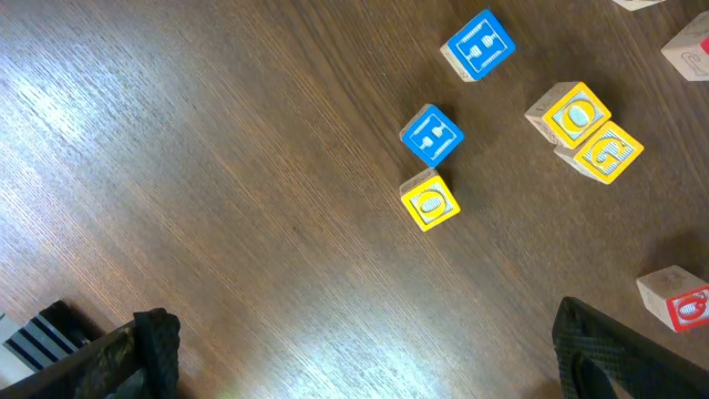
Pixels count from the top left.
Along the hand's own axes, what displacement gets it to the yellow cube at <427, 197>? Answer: 4.9 cm right, 3.4 cm down, 15.1 cm forward
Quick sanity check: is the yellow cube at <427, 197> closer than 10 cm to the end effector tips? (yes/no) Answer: no
